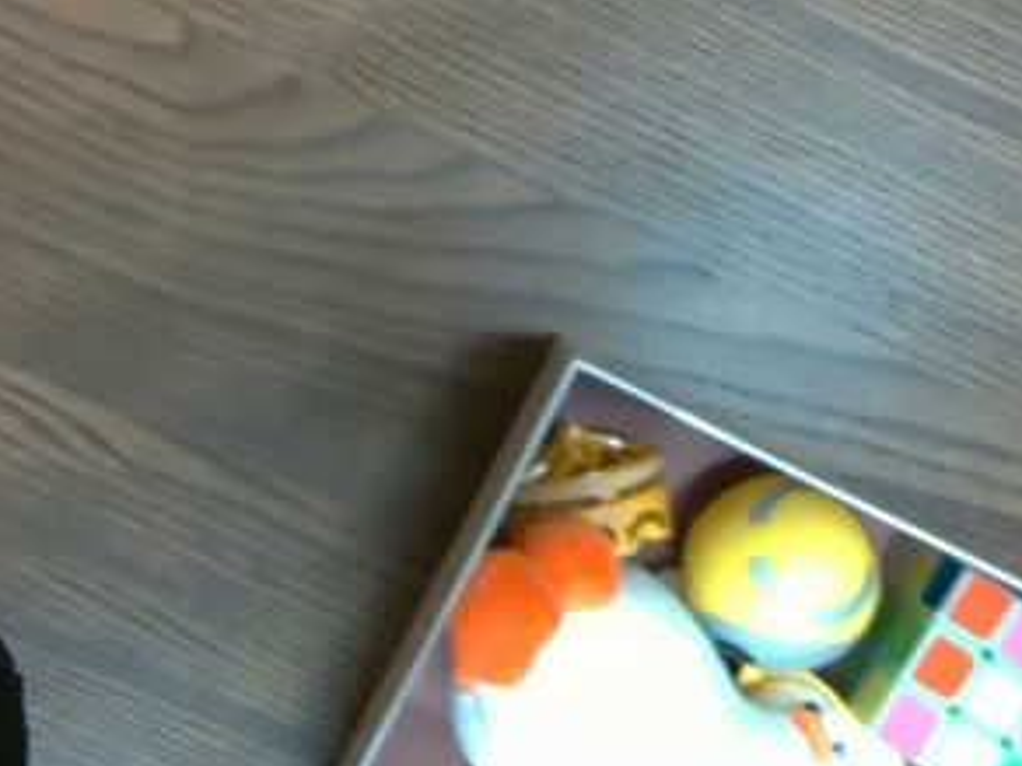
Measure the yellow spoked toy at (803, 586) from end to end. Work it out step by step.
True span: about 5.6 cm
Edge pixels: (698, 521), (865, 624)
Span in the image = sqrt((865 - 698)^2 + (624 - 521)^2) = 196 px
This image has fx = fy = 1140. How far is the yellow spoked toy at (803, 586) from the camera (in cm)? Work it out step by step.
Depth = focal length * true span / span in the image = 1140 * 5.6 / 196 = 32.6 cm
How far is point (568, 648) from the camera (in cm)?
31.2
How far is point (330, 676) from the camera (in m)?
0.370
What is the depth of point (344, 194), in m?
0.367
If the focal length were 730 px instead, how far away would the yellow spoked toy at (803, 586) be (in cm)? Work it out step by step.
Depth = focal length * true span / span in the image = 730 * 5.6 / 196 = 20.9 cm
